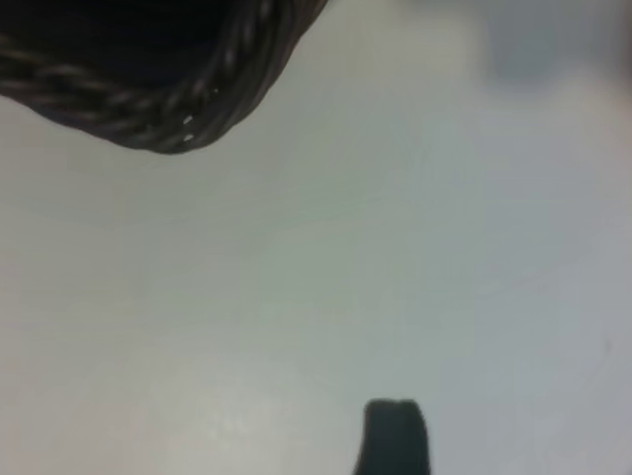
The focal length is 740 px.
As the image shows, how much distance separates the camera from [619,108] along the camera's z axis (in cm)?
20.4

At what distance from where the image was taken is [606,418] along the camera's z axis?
0.206 meters

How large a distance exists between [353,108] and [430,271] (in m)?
0.050

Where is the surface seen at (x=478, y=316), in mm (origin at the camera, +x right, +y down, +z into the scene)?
(45, 22, 207)

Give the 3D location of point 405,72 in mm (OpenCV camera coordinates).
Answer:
(25, -46, 207)

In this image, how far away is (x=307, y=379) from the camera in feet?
0.687

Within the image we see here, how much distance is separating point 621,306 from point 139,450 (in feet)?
0.455

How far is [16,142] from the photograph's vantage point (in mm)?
212

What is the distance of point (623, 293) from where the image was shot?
0.672 feet

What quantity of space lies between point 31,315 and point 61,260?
0.059ft

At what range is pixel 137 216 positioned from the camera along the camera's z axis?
0.211 m

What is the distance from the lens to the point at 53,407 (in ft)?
0.697

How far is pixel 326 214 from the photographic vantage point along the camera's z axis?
0.683 ft

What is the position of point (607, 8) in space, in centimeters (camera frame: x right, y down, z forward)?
(7.9, -6.2, 20.4)

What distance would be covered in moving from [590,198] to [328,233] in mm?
72

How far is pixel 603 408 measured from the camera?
20.6cm

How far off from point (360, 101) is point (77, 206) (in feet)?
0.279

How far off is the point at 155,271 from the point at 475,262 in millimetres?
89
